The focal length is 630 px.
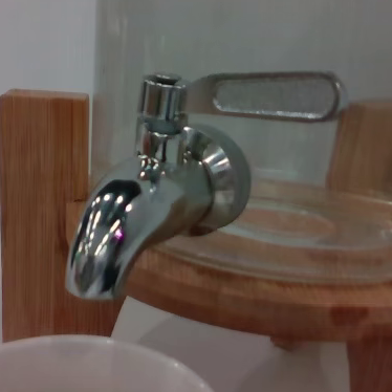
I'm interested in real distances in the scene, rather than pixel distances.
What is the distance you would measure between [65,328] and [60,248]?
0.035 meters

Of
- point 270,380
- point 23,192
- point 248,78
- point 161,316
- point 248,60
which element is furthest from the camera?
point 161,316

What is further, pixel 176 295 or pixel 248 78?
pixel 176 295

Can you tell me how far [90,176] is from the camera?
0.249 meters

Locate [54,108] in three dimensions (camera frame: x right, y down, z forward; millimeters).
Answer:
(-53, -33, 236)

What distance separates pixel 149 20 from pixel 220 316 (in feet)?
0.299

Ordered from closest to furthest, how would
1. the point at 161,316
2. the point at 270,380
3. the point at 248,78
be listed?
the point at 248,78 → the point at 270,380 → the point at 161,316

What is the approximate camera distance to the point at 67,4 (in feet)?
1.510

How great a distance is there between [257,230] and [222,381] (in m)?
0.147

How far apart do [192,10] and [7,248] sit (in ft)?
0.407

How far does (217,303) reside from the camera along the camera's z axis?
188 millimetres

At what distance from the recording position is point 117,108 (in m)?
0.206

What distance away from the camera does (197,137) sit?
0.181 m

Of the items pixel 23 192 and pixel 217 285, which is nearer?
pixel 217 285

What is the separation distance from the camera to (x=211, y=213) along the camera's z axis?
184 mm

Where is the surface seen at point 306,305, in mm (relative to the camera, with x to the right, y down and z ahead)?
(32, 32, 185)

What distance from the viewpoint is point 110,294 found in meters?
0.156

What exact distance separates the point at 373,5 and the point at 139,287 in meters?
0.107

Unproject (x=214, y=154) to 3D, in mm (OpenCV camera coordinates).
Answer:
(5, -12, 182)

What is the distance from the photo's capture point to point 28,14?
48.9 cm

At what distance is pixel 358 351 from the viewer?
22.1cm

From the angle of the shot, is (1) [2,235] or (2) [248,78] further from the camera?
(1) [2,235]

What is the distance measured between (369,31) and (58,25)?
339mm
